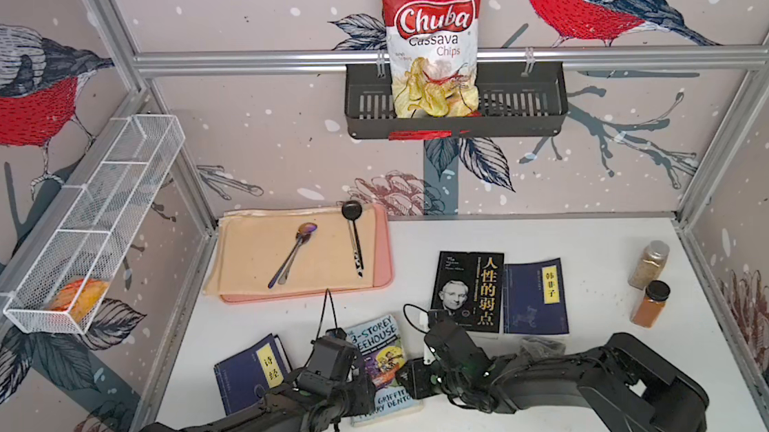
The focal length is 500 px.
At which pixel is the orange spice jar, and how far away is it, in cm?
(647, 311), 99.5 cm
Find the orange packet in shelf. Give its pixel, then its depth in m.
(83, 296), 0.672 m
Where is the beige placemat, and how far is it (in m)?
(285, 250), 1.168 m
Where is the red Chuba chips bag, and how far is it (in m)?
(431, 22), 0.830 m
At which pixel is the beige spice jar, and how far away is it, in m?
(649, 264), 1.034 m
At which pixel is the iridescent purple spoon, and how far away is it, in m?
(305, 230), 1.205 m
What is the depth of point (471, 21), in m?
0.829
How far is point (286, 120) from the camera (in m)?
1.084
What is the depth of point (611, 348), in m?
0.573
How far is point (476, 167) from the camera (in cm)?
120.0
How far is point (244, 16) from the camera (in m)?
0.911
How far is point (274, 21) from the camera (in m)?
0.919
